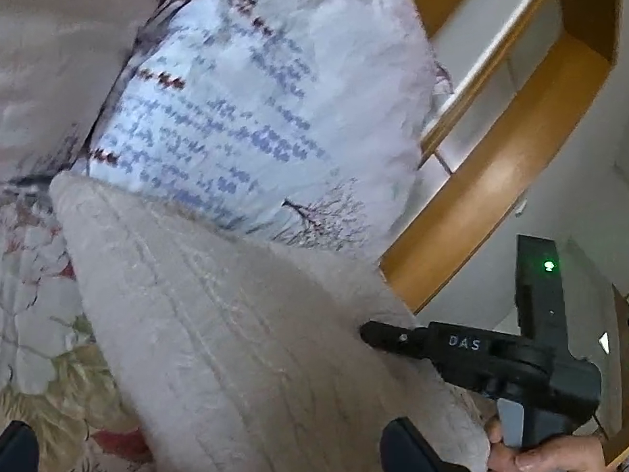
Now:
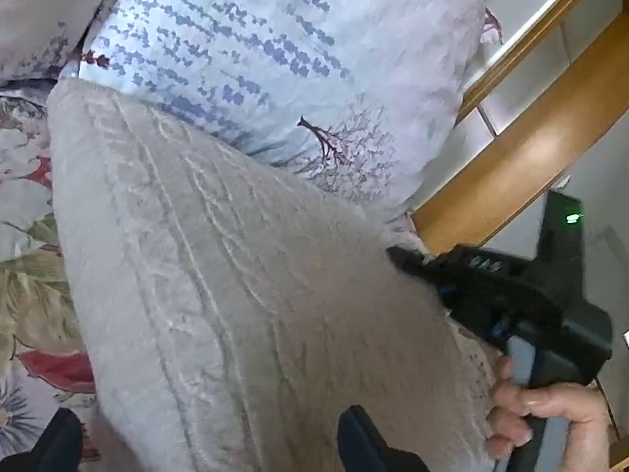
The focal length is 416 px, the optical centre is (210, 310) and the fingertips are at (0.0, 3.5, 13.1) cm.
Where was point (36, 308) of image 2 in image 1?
[96, 394]
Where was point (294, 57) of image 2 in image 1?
[277, 145]
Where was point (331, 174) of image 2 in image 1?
[312, 245]
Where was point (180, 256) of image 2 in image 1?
[194, 346]
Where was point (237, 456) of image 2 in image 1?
out of view
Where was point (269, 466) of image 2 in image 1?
out of view
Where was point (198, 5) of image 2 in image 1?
[195, 104]
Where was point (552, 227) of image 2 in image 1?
[528, 281]
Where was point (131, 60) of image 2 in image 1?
[138, 158]
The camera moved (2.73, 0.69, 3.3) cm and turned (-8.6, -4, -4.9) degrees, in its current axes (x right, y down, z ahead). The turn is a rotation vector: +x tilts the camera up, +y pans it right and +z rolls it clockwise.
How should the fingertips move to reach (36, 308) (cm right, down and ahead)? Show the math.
In image 1: (96, 394)
Lens distortion: small
With the camera's turn undone = (96, 394) rotated by (8.6, 4, 4.9) degrees = (124, 321)
Disparity in x = 124 − 36 = 88 px
Pixels from centre = 124 − 210 = -86 px
Depth = (focal length × move right − pixels from centre × move ahead) / disparity = (416 × 2.73 − (-86) × 3.3) / 88 = (1135.68 − (-283.8)) / 88 = 1419.48 / 88 = 16.1 cm
Right of the camera ≈ -7.2 cm
Down from the camera ≈ -0.1 cm
From the fingertips = (right, down, depth) − fingertips = (-7.2, -0.1, 16.1) − (0.0, 3.5, 13.1) = (-7.2, -3.6, 3.0) cm
Would the fingertips close on that exact spot? no
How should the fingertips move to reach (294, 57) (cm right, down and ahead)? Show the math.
In image 1: (277, 145)
Lens distortion: too large to triangulate
Estimated depth ≈ 24.4 cm
Right of the camera ≈ 5.7 cm
Down from the camera ≈ -17.4 cm
From the fingertips = (right, down, depth) − fingertips = (5.7, -17.4, 24.4) − (0.0, 3.5, 13.1) = (5.7, -20.9, 11.3) cm
Would the fingertips close on that exact spot? no
